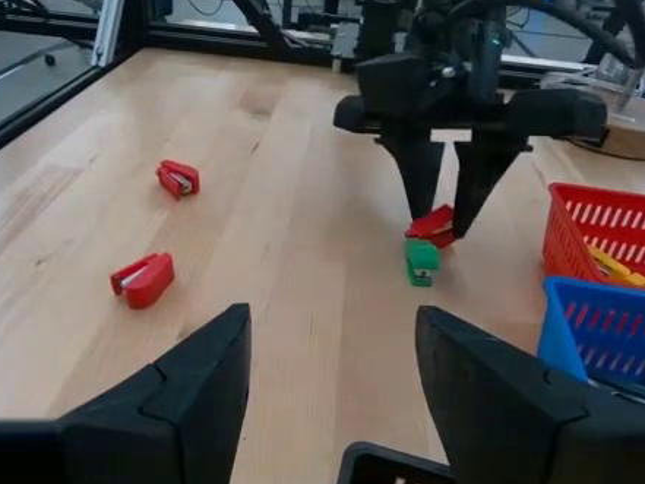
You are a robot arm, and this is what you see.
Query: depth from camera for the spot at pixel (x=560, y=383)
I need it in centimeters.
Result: 7.1
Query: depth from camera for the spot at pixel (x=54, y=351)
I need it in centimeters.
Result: 24.9
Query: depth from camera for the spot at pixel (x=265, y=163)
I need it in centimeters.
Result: 45.0
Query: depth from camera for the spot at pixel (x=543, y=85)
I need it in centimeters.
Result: 68.5
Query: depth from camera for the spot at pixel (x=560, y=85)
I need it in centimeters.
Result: 66.5
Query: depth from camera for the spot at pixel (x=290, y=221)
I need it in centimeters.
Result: 37.6
